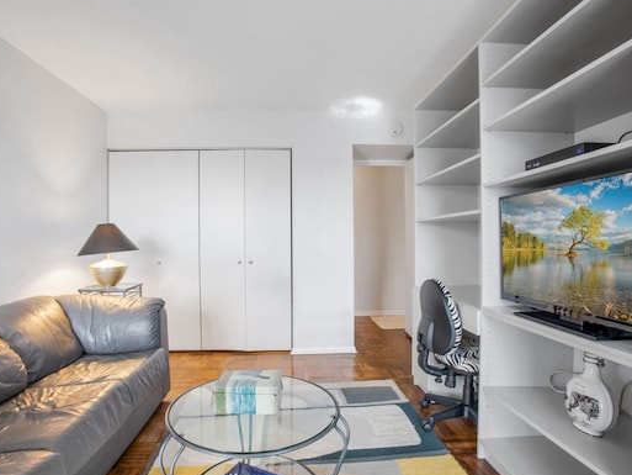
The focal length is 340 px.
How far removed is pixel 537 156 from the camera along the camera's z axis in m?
1.96

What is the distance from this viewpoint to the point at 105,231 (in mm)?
2621

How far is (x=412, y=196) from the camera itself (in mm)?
4197

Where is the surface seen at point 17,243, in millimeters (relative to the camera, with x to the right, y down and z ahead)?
(-2045, 44, 2233)

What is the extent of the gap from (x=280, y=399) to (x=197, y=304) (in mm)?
2205

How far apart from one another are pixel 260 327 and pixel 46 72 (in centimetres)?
283

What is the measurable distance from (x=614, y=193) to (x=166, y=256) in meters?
3.41

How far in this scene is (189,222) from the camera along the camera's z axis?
3477mm

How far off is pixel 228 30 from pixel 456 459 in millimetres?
2801

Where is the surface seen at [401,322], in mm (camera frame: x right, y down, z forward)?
(1164, 1186, 4821)

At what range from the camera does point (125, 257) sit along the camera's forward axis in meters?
3.45

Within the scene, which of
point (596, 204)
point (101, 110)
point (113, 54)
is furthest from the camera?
point (101, 110)

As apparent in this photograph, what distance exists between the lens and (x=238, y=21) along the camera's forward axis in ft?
6.76

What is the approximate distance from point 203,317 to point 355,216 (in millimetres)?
2809

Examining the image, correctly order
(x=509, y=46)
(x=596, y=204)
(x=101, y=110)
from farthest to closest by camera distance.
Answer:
(x=101, y=110), (x=509, y=46), (x=596, y=204)

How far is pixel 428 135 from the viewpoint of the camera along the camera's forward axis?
2.83 m

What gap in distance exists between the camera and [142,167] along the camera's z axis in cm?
346

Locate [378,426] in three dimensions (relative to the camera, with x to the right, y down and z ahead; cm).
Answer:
(38, 116, 211)

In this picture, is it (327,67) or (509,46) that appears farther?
(327,67)

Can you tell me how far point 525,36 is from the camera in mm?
1888

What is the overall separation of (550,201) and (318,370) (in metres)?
2.22

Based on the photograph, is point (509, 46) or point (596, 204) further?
point (509, 46)
